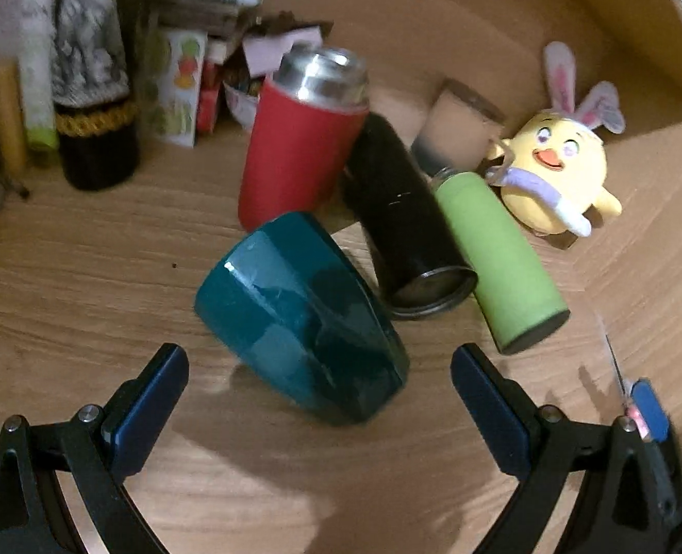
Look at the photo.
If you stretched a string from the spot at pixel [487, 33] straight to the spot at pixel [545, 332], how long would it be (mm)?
The distance is about 358 mm.
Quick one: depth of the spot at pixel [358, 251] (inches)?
Somewhere near 9.6 in.
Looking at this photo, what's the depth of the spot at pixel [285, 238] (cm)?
Around 12.4 cm.
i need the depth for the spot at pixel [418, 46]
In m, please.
Approximately 0.298 m.
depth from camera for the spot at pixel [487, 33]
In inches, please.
That's 11.1 in.
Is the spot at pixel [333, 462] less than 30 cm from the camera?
yes
